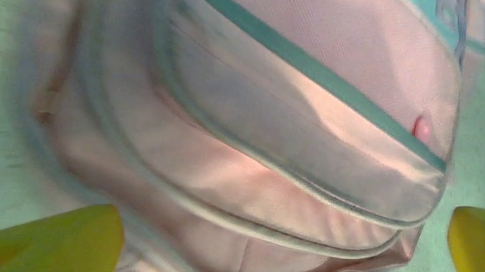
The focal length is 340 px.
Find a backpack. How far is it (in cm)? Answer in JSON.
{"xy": [248, 69], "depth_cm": 16.5}
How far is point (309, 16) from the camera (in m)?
0.188
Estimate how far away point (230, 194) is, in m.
0.171
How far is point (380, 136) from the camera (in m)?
0.198
